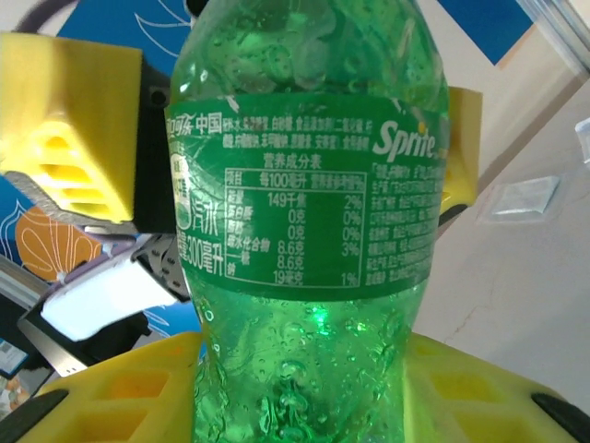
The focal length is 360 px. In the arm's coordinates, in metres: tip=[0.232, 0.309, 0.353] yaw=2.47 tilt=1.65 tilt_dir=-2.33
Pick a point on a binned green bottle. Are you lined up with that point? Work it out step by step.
Binned green bottle: at (306, 114)
Going straight down, the gripper lands at: (298, 351)
Gap right in the image ≈ 0.045 m
Gap up in the image ≈ -0.012 m (measured parallel to the ground, though from here the point appears above the landing spot)
Image right, in the arm's axes = (cos(yaw), sin(yaw)) = (cos(2.47), sin(2.47)) = (-0.783, 0.622)
Image up, in the arm's axes = (-sin(yaw), cos(yaw)) = (-0.622, -0.783)
Move = gap right * image right + gap up * image up = 0.045 * (-0.783, 0.622) + (-0.012) * (-0.622, -0.783) = (-0.028, 0.037) m
New position = tip + move = (0.232, 0.309) + (-0.028, 0.037) = (0.204, 0.346) m
Distance to move = sqrt((-0.028)^2 + 0.037^2) = 0.046 m
Lined up (within 0.02 m)? 0.046 >= 0.02, so no
